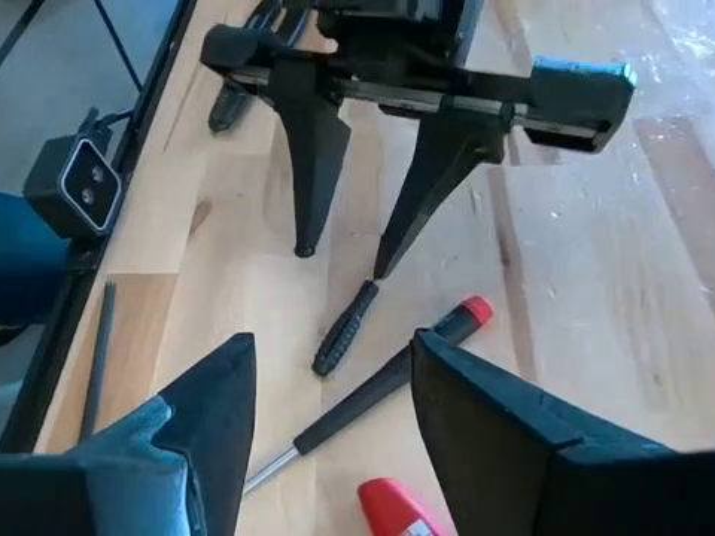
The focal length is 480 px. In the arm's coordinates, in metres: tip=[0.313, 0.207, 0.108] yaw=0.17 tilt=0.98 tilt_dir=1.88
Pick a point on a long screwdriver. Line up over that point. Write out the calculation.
Long screwdriver: pixel (471, 313)
Where the gripper would land: (369, 468)
Offset right in the picture: about 0.053 m
Offset up in the picture: about 0.062 m
Picture right, in the arm's axes = (cos(yaw), sin(yaw)) = (cos(0.17), sin(0.17)) = (0.986, 0.169)
Picture up, in the arm's axes = (-sin(yaw), cos(yaw)) = (-0.169, 0.986)
Move = offset right * picture right + offset up * picture up = 0.053 * (0.986, 0.169) + 0.062 * (-0.169, 0.986) = (0.042, 0.070) m
Target = tip + move = (0.313, 0.207) + (0.042, 0.070) = (0.355, 0.277) m
Length of the move = sqrt(0.042^2 + 0.070^2) = 0.082 m
Lined up already (within 0.02 m)? 0.082 >= 0.02, so no
